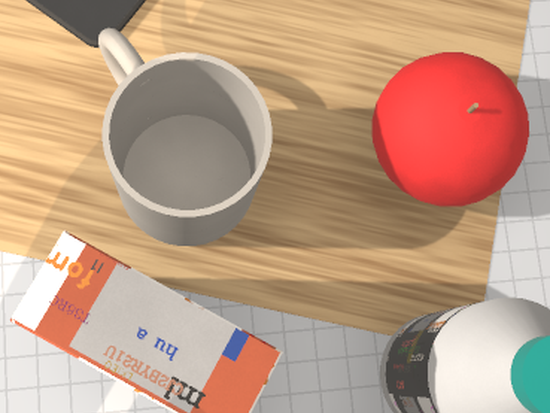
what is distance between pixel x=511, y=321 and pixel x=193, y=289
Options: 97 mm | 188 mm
188 mm

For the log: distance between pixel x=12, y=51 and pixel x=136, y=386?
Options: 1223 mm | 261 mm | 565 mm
261 mm

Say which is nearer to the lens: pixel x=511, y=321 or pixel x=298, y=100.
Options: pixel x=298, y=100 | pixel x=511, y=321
pixel x=511, y=321

